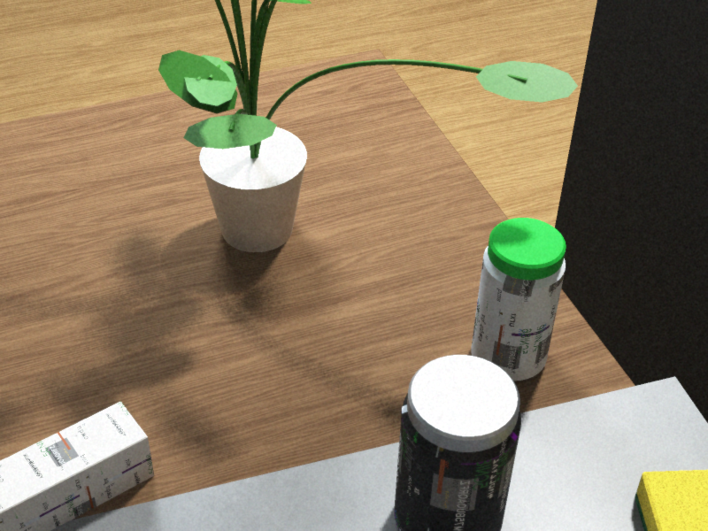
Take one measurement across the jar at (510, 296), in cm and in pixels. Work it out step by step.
Physical span ≈ 5.8 cm
Edge pixels: (479, 290), (557, 306)
Span in the image = sqrt((557 - 479)^2 + (306 - 290)^2) = 80 px
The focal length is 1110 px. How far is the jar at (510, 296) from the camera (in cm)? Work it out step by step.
Depth = focal length * physical span / span in the image = 1110 * 5.8 / 80 = 80.5 cm
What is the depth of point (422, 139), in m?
1.099
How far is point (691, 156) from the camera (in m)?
1.207
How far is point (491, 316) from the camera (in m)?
0.825
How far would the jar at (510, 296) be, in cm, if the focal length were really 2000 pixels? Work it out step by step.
Depth = focal length * physical span / span in the image = 2000 * 5.8 / 80 = 145.0 cm
